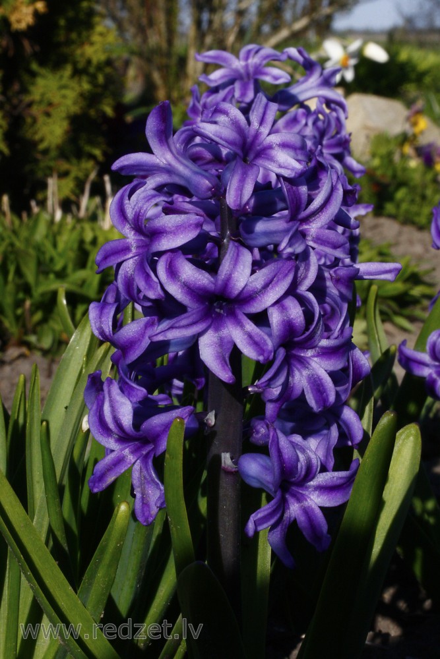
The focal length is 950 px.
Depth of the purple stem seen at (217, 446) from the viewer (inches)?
About 10.8 inches
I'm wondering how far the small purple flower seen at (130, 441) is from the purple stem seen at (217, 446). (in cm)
About 2.5 centimeters
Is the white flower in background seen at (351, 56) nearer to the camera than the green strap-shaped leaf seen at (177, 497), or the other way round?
The green strap-shaped leaf
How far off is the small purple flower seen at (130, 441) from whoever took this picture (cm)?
About 27.3 centimeters
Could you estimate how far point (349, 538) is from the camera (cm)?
About 26.2 centimeters
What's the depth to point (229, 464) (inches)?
About 10.6 inches
